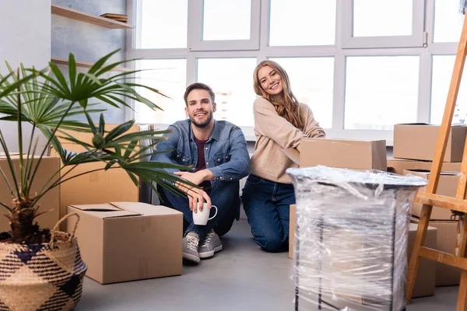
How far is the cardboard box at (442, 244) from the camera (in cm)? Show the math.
Edges: (433, 220), (437, 286)
Physical span ~ 28.5 cm
Apparent span = sqrt((437 - 433)**2 + (286 - 220)**2) = 66 px
Focal length ~ 550 px
Distance from the camera = focal length * physical span / apparent span = 550 * 28.5 / 66 = 237.5 cm
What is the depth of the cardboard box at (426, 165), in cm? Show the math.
Edges: (387, 165), (459, 170)
Physical span ~ 33.9 cm
Apparent span = sqrt((459 - 387)**2 + (170 - 165)**2) = 72 px
Distance from the camera = focal length * physical span / apparent span = 550 * 33.9 / 72 = 259.0 cm
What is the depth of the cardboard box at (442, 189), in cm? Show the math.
Edges: (403, 173), (459, 173)
Physical span ~ 23.8 cm
Apparent span = 459 - 403 = 56 px
Distance from the camera = focal length * physical span / apparent span = 550 * 23.8 / 56 = 233.8 cm
